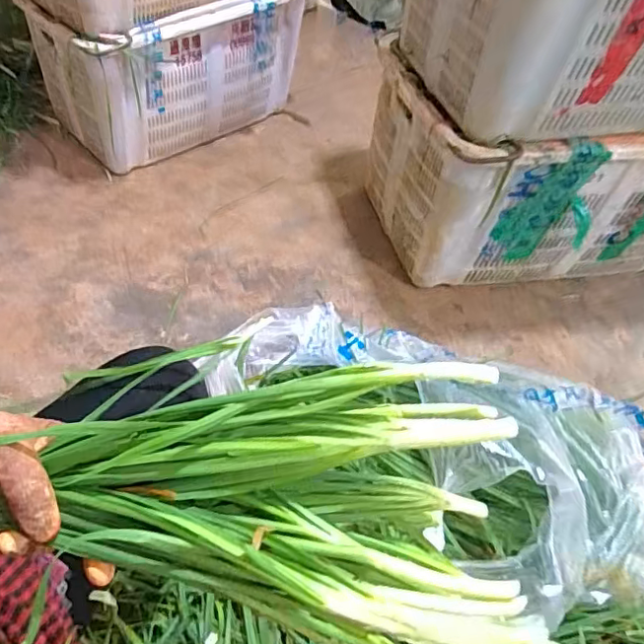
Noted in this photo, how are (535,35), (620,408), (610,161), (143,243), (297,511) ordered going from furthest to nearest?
(143,243) > (610,161) > (620,408) > (535,35) > (297,511)

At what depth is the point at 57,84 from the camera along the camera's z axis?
52.10 inches

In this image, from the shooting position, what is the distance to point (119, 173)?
1.425 meters

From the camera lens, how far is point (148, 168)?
142.8 centimetres

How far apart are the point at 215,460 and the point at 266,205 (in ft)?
3.847

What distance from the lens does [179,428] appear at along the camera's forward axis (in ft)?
1.008

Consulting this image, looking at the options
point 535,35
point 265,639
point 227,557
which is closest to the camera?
point 227,557

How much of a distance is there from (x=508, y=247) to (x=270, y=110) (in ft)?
2.596

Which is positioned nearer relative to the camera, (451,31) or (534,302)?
(451,31)

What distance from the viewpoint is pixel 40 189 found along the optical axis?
1329mm

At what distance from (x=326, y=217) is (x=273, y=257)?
0.218 metres

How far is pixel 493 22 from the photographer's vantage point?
2.873ft

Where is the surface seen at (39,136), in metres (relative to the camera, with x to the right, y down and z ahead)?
(-0.822, -0.542, 1.466)

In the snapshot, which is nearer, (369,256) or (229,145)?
(369,256)

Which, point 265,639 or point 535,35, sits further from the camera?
point 535,35

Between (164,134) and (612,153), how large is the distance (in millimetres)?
977

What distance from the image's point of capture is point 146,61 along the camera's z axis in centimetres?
120.4

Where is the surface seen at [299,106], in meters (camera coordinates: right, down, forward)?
(-0.097, -0.729, 1.885)

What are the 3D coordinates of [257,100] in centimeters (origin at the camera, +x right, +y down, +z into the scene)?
(-19.4, -62.4, 154.5)

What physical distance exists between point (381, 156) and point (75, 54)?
734 millimetres

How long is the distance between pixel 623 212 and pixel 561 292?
0.220 m

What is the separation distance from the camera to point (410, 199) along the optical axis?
120.5cm

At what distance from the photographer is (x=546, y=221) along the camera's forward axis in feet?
3.825
